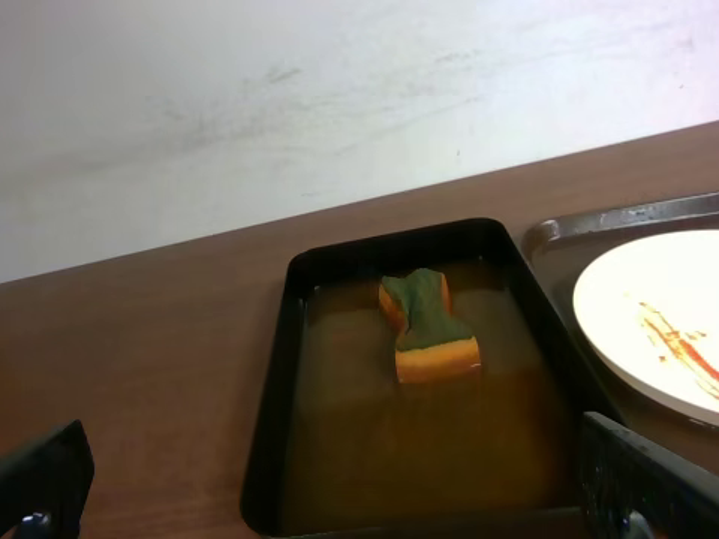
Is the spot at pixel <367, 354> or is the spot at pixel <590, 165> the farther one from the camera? spot at pixel <590, 165>
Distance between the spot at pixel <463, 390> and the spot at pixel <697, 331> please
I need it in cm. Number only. 15
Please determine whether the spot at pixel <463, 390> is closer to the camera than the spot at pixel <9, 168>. yes
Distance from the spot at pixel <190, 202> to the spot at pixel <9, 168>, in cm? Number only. 22
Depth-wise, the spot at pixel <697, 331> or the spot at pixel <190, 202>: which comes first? spot at pixel <697, 331>
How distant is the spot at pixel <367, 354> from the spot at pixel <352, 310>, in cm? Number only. 6
